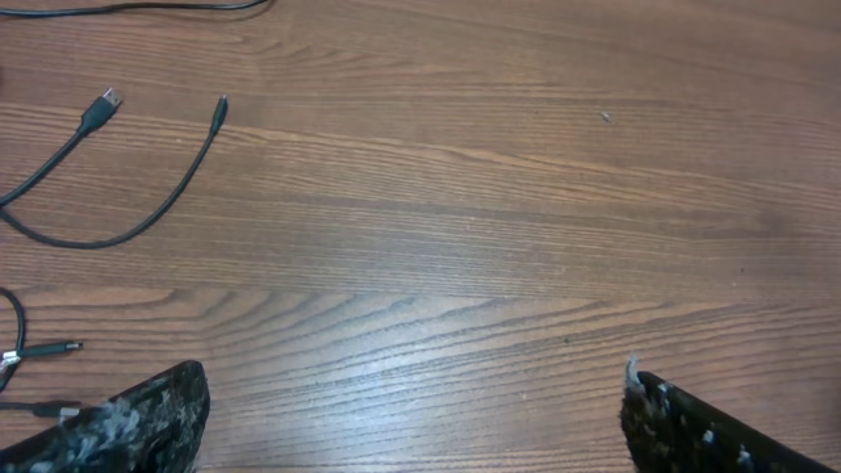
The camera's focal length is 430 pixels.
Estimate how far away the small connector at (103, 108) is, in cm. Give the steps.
Physical size ≈ 4.7 cm
Edges: (79, 133), (118, 94)
Size in the image = √((118 − 79)² + (133 − 94)²) = 55 px
Depth = focal length × physical size / size in the image = 430 × 4.7 / 55 = 36.7 cm
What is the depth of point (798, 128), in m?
0.60
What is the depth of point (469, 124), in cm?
46.2
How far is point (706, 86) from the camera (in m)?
0.60
